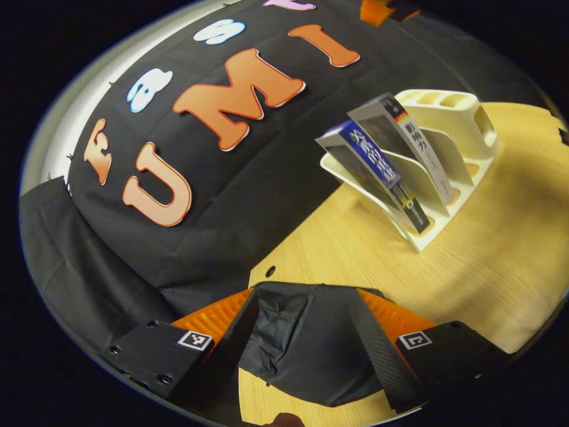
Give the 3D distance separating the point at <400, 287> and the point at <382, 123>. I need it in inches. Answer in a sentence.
It comes to 12.9 inches.
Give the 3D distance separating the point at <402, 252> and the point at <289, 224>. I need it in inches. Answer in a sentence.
It comes to 20.1 inches.
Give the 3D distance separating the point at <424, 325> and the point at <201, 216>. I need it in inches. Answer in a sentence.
It comes to 30.3 inches.
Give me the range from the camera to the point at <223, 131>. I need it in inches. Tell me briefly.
Estimated at 22.4 inches.
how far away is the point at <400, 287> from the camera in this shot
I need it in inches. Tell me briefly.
9.8 inches from the camera.
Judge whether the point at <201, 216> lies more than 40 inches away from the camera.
no
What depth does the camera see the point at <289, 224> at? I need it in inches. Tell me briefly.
Close to 30.1 inches.
